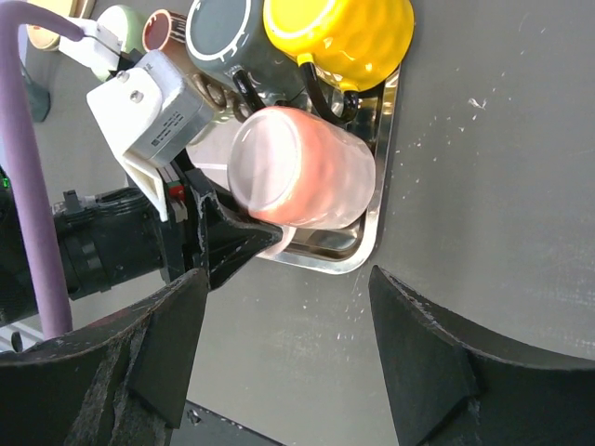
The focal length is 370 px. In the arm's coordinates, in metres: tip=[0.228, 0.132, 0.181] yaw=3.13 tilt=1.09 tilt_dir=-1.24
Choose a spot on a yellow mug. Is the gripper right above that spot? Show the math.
Yellow mug: pixel (348, 42)
Spot straight below the gripper: (404, 272)
Offset right in the image: about -0.012 m
Offset up in the image: about 0.158 m
Image right, in the arm's axes = (cos(yaw), sin(yaw)) = (cos(3.13), sin(3.13)) = (-1.000, 0.012)
Image up, in the arm's axes = (-sin(yaw), cos(yaw)) = (-0.012, -1.000)
Move = offset right * image right + offset up * image up = -0.012 * (-1.000, 0.012) + 0.158 * (-0.012, -1.000) = (0.010, -0.158) m
Goal = tip + move = (0.228, 0.132) + (0.010, -0.158) = (0.238, -0.026) m
Length of the move = sqrt(0.010^2 + (-0.158)^2) = 0.158 m
Lined up (within 0.02 m)? 0.158 >= 0.02, so no
